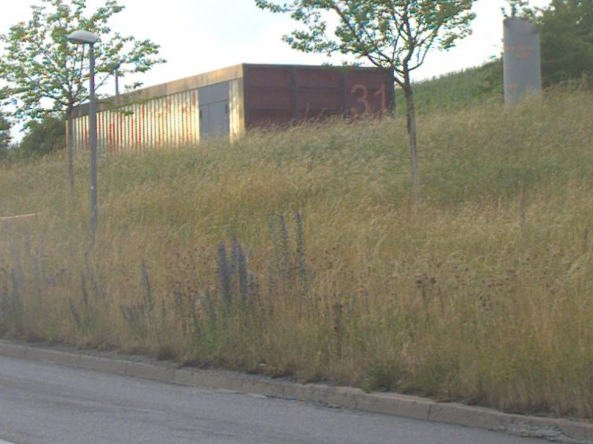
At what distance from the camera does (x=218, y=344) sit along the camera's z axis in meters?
24.2

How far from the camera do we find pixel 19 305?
28.9m

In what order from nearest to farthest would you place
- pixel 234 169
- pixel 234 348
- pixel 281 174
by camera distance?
pixel 234 348, pixel 281 174, pixel 234 169

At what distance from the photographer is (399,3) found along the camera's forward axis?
44.8 metres

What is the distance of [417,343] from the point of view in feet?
70.3

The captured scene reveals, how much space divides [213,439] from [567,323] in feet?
12.5

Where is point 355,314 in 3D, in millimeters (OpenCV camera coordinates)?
(498, 779, 22854)

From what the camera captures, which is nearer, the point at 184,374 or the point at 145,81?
the point at 184,374

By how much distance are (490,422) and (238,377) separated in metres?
4.34

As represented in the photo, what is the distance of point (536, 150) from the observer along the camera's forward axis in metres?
50.0

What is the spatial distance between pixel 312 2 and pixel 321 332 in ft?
69.4

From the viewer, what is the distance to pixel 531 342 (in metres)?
19.5

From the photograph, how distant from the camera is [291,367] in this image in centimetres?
2253

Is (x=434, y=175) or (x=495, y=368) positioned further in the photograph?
(x=434, y=175)

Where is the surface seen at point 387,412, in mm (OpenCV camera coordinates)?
(681, 1412, 20167)

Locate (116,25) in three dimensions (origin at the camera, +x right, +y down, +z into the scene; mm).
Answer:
(-3765, -4084, 56070)

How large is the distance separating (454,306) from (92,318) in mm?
6906

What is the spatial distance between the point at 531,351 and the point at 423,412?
35.9 inches

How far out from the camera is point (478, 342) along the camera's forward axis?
20.6 meters

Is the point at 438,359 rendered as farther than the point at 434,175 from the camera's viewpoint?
No

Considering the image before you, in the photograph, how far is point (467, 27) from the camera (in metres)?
43.5

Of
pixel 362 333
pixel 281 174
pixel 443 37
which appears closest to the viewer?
pixel 362 333

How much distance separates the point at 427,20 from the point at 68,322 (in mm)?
16586
